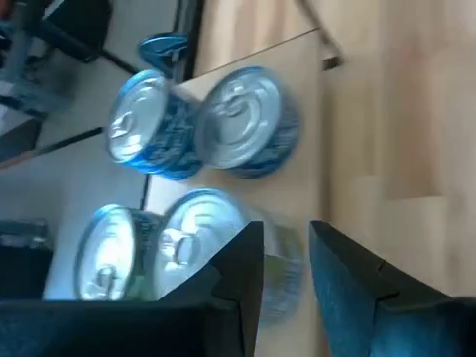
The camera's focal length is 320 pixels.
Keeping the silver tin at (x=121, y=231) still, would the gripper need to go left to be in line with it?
Yes

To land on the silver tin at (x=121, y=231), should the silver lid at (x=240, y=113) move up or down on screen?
Down

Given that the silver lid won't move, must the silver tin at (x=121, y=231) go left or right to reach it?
Right

